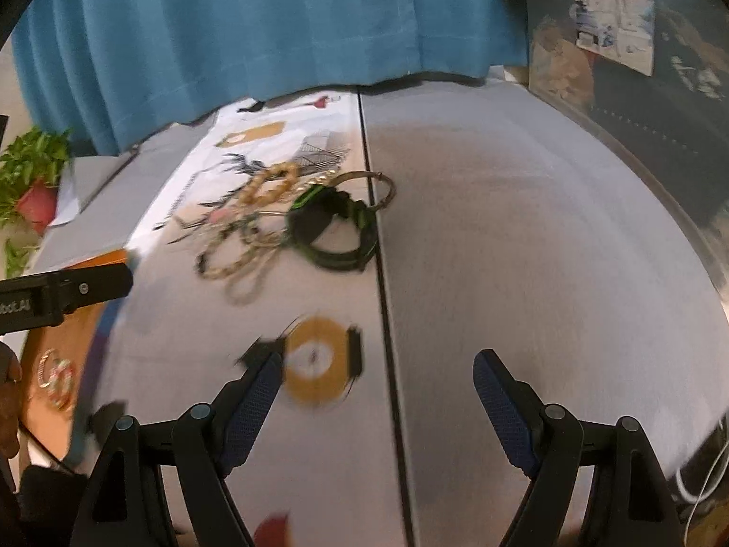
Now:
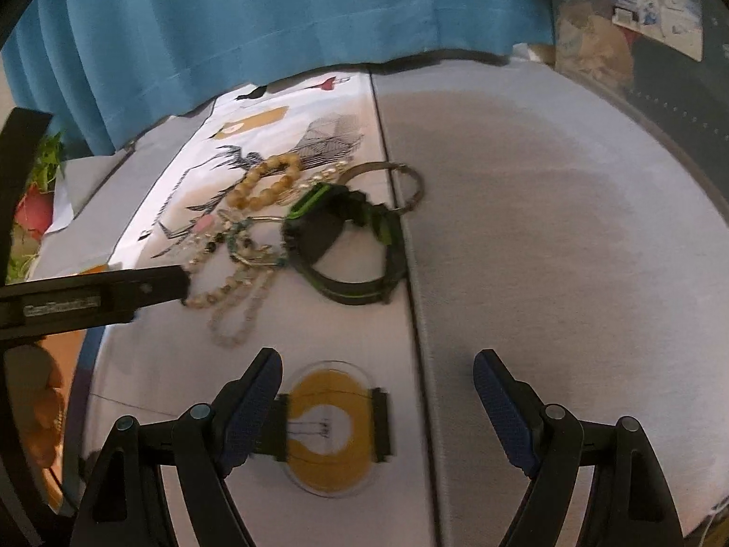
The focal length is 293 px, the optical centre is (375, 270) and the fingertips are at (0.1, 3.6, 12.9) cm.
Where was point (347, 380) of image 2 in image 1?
[331, 323]
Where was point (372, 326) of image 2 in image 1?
[350, 286]
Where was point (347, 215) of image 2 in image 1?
[335, 210]
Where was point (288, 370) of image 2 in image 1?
[287, 320]
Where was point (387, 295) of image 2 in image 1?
[362, 265]
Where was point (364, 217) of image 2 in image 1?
[347, 211]
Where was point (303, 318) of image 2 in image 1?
[300, 281]
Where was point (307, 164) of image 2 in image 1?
[303, 172]
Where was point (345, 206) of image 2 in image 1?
[333, 204]
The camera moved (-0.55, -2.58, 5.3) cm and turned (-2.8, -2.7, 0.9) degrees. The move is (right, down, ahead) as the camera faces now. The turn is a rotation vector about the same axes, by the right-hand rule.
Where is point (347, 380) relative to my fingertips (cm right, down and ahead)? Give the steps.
Same point in image 1: (331, 323)
Lens distortion: small
With the camera's turn undone = (331, 323) rotated by (2.8, 2.7, -0.9) degrees = (346, 309)
Shift in y = 309 - 380 = -71 px
Pixels from centre = 309 - 270 = 39 px
Depth = (focal length * move down - pixels from centre * move ahead) / shift = (293 * (-2.58) - 39 * 5.3) / (-71) = (-755.94 - 206.7) / (-71) = -962.64 / (-71) = 13.6 cm
Right of the camera ≈ -1.4 cm
Down from the camera ≈ 5.4 cm
Offset = (right, down, depth) - fingertips = (-1.4, 5.4, 13.6) - (0.1, 3.6, 12.9) = (-1.5, 1.8, 0.7) cm
Is that point where the fingertips would close? no
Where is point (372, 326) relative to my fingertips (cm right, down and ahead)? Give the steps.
Same point in image 1: (350, 286)
Lens distortion: small
With the camera's turn undone = (350, 286) rotated by (2.8, 2.7, -0.9) degrees = (364, 272)
Shift in y = 272 - 326 = -54 px
Pixels from centre = 272 - 270 = 2 px
Depth = (focal length * move down - pixels from centre * move ahead) / shift = (293 * (-2.58) - 2 * 5.3) / (-54) = (-755.94 - 10.6) / (-54) = -766.54 / (-54) = 14.2 cm
Right of the camera = (x - centre x) * depth / focal length = (372 - 375) * 14.2 / 293 = -0.1 cm
Down from the camera = (y - centre y) * depth / focal length = (326 - 270) * 14.2 / 293 = 2.7 cm
Offset = (right, down, depth) - fingertips = (-0.1, 2.7, 14.2) - (0.1, 3.6, 12.9) = (-0.2, -0.9, 1.3) cm
Is that point where the fingertips would close? maybe
